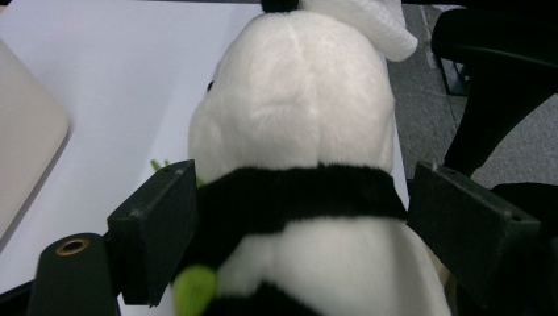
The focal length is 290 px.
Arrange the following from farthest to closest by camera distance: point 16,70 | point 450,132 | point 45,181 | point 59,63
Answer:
1. point 450,132
2. point 59,63
3. point 45,181
4. point 16,70

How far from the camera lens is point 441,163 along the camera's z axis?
1020mm

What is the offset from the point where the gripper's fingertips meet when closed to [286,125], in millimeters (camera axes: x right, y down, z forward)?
(-6, -22, 16)

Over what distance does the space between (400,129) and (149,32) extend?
0.967 metres

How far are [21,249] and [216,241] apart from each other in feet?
0.678

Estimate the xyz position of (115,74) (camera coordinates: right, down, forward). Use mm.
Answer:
(-188, -96, 325)

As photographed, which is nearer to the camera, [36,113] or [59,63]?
[36,113]

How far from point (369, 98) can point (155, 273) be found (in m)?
0.115

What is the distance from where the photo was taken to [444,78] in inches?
48.52

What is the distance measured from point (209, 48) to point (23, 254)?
0.887 ft

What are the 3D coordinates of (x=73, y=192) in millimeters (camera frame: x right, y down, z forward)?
(-183, 31, 252)

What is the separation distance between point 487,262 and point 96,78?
37.9 cm

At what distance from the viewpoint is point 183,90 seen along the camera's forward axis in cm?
31.3

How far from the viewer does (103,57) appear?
0.338 metres

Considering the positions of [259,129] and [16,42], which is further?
[16,42]

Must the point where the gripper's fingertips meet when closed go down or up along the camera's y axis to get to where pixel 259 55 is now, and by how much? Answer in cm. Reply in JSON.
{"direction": "up", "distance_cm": 5.8}

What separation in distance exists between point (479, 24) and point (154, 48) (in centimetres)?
38.0

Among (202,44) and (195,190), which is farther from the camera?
(202,44)

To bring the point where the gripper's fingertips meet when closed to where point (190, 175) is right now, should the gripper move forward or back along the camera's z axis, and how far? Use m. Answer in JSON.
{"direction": "back", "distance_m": 0.023}

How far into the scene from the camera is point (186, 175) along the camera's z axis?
8.8 cm

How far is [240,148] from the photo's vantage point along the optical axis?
13.8 cm

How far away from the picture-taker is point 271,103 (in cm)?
13.2

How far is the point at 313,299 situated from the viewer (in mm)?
107

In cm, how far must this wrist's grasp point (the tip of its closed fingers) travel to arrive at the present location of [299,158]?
1.7

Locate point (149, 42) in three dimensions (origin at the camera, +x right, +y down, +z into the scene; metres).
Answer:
(-0.161, -0.143, 0.351)

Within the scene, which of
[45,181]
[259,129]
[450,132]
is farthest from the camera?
[450,132]

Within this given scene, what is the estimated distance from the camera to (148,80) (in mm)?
319
